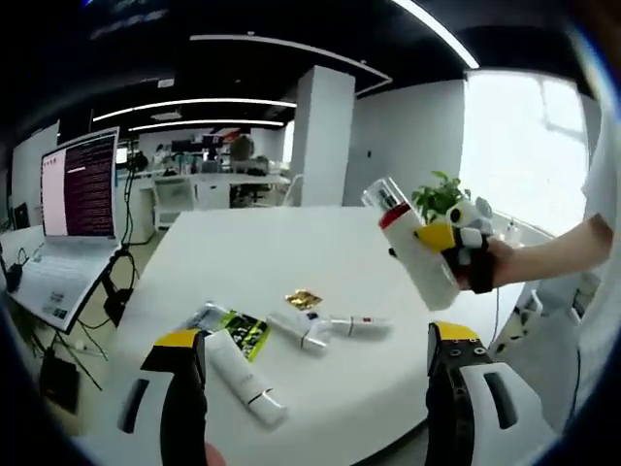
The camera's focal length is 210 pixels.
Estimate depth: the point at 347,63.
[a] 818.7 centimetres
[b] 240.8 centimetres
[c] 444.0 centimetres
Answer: b
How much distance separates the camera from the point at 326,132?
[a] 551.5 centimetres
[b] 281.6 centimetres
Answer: b
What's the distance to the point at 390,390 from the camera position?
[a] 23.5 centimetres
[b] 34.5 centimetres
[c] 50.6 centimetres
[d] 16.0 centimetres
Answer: a
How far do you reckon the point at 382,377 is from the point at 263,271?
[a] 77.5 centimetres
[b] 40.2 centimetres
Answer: b
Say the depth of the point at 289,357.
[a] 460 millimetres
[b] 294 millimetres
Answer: b
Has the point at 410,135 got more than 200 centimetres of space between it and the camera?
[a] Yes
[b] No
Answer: a
